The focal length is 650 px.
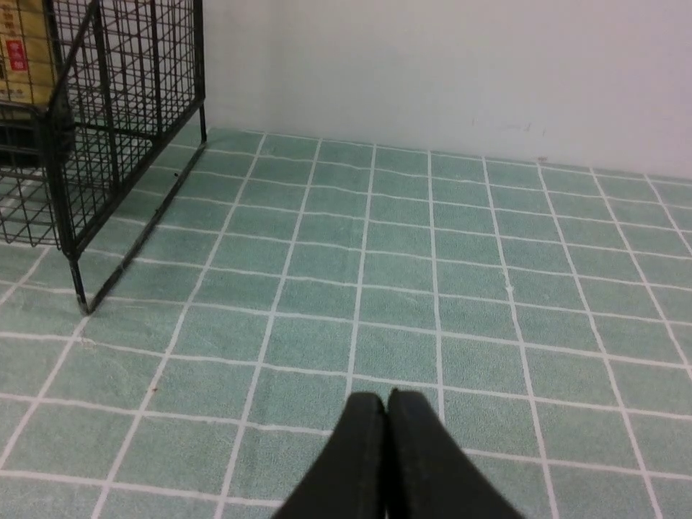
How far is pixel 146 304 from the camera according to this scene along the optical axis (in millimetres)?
406

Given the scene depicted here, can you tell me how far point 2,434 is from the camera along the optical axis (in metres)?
0.322

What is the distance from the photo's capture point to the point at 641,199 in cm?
56.3

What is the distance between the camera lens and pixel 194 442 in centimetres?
32.6

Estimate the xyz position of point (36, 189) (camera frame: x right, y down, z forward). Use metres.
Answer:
(-0.229, -0.051, 0.494)

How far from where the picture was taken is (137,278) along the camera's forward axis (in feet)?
1.388

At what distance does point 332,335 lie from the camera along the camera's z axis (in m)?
0.397

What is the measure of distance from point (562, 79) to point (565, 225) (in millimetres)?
131

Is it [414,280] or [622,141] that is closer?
[414,280]

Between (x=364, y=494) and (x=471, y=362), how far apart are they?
1.045 ft

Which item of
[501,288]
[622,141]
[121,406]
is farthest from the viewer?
[622,141]

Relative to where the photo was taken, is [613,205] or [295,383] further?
[613,205]

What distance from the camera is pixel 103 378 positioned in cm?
35.7

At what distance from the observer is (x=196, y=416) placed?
34.0 centimetres

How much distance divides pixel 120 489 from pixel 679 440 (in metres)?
0.289

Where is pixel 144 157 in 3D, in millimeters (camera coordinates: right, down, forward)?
(-143, -72, 471)

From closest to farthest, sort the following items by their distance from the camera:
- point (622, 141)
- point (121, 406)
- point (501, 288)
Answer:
point (121, 406)
point (501, 288)
point (622, 141)

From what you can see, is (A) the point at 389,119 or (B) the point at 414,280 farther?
(A) the point at 389,119

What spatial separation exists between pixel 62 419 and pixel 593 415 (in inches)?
11.09

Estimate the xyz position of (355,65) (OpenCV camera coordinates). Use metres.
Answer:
(0.008, -0.165, 0.560)

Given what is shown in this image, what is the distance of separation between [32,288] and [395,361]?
223 millimetres

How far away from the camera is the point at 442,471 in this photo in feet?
0.276

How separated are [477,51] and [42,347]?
397mm
